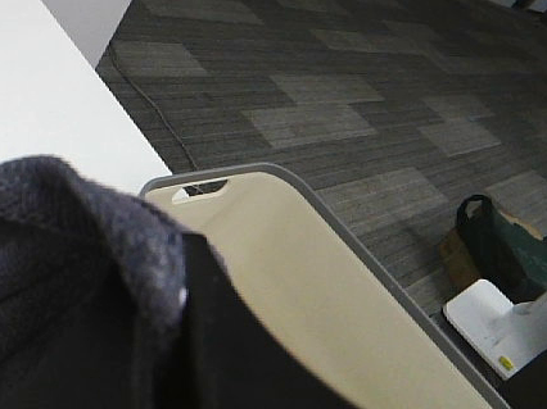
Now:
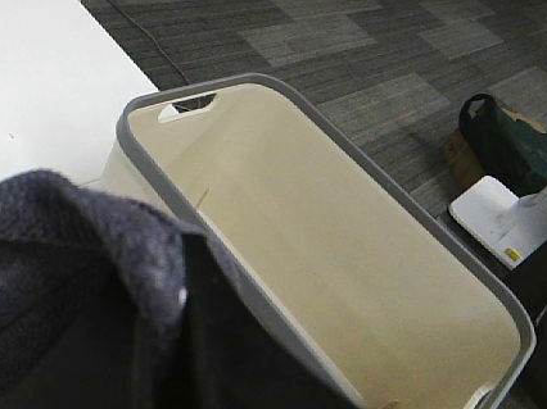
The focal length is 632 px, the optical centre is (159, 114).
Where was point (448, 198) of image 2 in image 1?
[443, 298]
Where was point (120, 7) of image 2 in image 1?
[129, 77]
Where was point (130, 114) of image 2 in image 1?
[147, 193]
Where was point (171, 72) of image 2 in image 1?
[174, 145]
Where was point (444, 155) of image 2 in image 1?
[440, 253]
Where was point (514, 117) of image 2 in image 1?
[510, 220]
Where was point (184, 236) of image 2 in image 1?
on the gripper
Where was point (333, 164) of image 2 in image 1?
[337, 259]
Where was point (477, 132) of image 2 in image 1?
[473, 233]
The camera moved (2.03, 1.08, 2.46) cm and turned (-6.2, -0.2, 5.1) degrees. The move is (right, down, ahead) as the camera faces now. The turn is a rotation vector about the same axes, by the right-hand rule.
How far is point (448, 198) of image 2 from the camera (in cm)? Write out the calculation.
In image 1: (443, 298)
Lens distortion: small
Without the rotation = (443, 298) rotated by (6.2, 0.2, -5.1) degrees = (451, 201)
Disparity in x = 451 − 448 = 3 px, too small to triangulate
Estimated depth ≈ 262.1 cm
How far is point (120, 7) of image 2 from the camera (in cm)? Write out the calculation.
In image 1: (129, 77)
Lens distortion: small
Without the rotation = (129, 77) rotated by (6.2, 0.2, -5.1) degrees = (125, 11)
Disparity in x = 125 − 120 = 5 px, too small to triangulate
Estimated depth ≈ 274.6 cm
